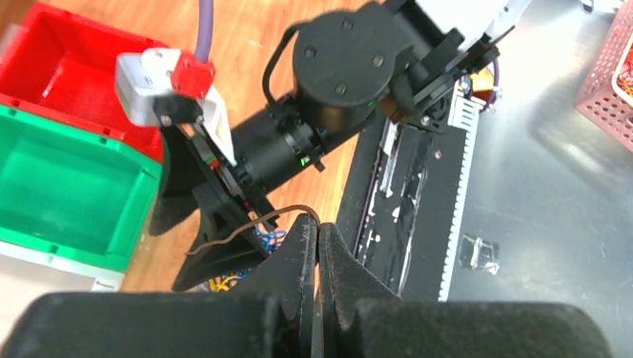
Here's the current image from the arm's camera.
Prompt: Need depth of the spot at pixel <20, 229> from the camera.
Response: 44.1 centimetres.

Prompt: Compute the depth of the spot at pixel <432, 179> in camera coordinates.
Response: 56.6 centimetres.

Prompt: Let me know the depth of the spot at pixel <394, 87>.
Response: 28.7 centimetres.

